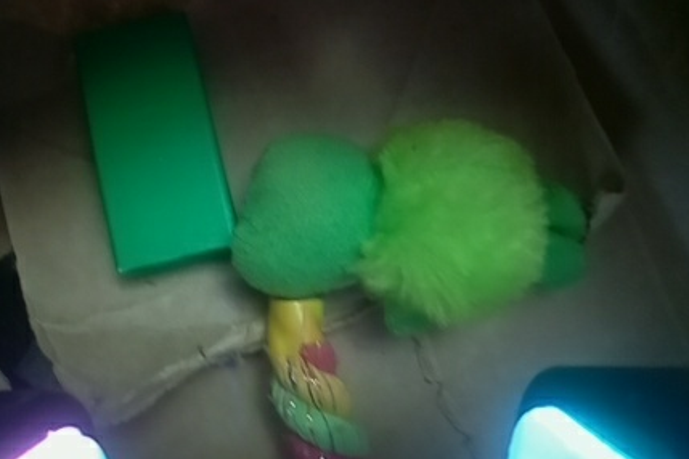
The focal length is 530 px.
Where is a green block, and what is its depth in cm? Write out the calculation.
Pixel: (167, 201)
Endpoints: (127, 23), (180, 263)
Span in pixels = √((180 - 127)² + (263 - 23)²) = 246 px
Real span ≈ 6.3 cm
Depth = focal length × real span / span in pixels = 530 × 6.3 / 246 = 13.6 cm
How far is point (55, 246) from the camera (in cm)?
13.9
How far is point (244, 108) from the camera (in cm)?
13.8
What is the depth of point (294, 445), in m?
0.127
